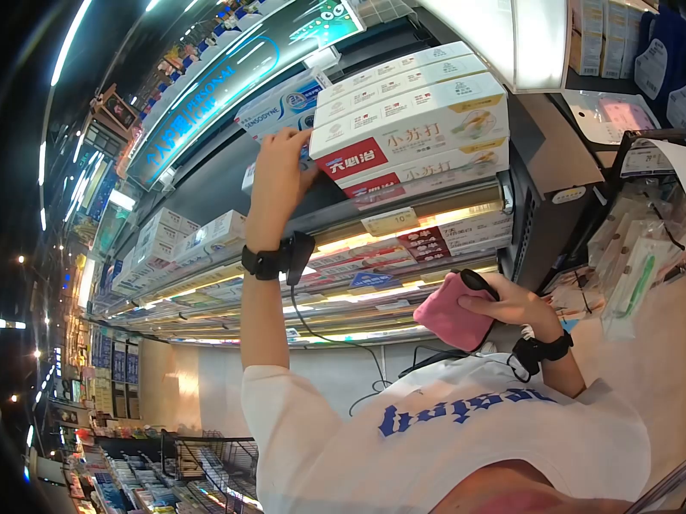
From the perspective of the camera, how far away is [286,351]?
1.183 feet

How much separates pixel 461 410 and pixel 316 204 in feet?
1.12

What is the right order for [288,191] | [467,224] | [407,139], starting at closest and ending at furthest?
[407,139]
[288,191]
[467,224]

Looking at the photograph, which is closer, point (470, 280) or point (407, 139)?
point (407, 139)

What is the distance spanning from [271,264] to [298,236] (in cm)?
5.0

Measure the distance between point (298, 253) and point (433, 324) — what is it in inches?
8.49

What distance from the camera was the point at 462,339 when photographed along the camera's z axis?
13.65 inches

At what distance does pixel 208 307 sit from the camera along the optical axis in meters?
0.84

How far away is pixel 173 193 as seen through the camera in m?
0.80

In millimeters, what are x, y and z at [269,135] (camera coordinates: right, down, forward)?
(-107, -171, 335)

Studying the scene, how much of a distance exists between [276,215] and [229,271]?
0.786 feet

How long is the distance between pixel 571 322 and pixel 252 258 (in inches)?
32.88

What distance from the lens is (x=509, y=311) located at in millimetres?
292

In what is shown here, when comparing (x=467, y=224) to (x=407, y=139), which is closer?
(x=407, y=139)

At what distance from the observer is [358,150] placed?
0.23m

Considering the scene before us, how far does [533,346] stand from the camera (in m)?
0.31

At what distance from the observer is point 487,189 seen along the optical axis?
265 millimetres

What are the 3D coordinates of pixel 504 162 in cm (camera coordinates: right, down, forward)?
(17.3, -10.5, 23.4)

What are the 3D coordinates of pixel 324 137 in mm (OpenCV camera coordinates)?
(-20, -116, 238)

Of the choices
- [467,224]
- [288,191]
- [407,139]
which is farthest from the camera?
[467,224]

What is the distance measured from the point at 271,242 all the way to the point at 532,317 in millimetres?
352

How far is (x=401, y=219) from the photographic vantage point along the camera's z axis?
315 millimetres
